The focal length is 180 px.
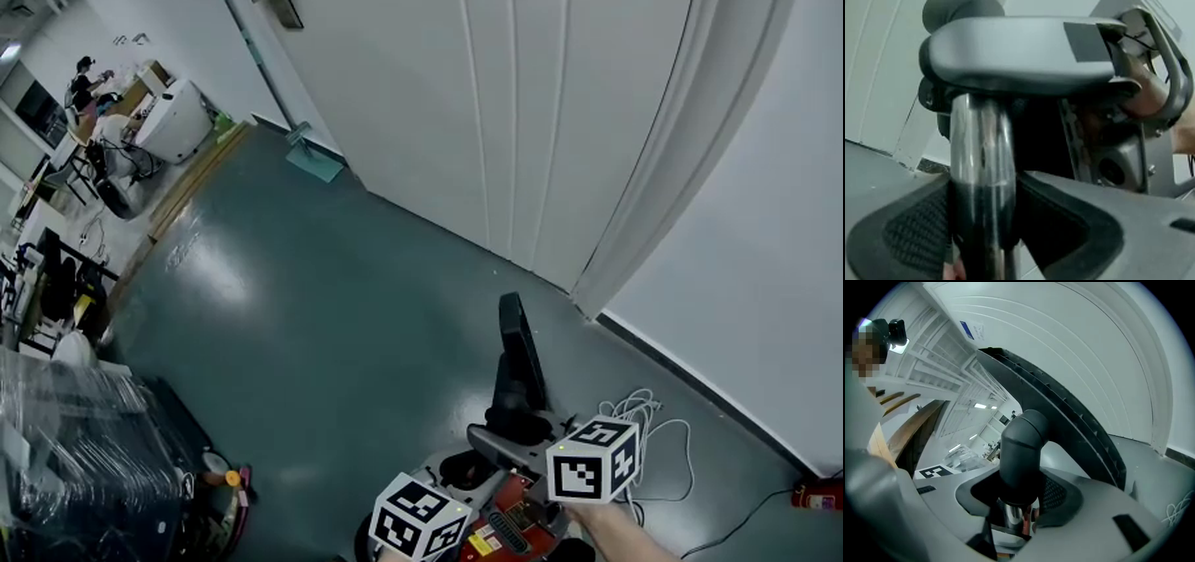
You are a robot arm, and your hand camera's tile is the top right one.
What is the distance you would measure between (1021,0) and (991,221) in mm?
543

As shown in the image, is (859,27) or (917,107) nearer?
(859,27)

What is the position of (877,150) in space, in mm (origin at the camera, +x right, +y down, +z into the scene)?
(-575, 75, 645)

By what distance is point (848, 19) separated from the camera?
11.76 inches

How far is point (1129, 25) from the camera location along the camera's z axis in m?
0.095

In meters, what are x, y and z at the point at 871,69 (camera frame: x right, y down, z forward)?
(-0.452, -0.193, 0.424)

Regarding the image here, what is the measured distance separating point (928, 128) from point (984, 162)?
60.6 cm

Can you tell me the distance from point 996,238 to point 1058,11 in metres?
0.595

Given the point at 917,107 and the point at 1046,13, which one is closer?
the point at 1046,13

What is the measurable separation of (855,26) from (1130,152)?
0.636 metres

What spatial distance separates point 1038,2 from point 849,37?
579mm

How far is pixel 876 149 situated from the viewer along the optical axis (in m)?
0.638

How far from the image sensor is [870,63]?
1.345ft

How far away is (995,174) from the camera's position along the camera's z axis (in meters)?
0.100

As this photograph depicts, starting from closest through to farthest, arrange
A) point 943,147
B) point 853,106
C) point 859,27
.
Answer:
1. point 859,27
2. point 853,106
3. point 943,147

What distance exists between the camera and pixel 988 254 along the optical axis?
10.5 centimetres

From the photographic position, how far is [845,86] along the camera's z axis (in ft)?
1.399

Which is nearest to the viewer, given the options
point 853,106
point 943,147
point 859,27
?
point 859,27

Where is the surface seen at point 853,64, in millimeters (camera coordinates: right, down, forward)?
(-505, -201, 391)

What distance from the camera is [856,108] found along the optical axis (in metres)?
0.493

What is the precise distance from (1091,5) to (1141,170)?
615mm

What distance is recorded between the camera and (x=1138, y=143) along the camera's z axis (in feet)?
0.324
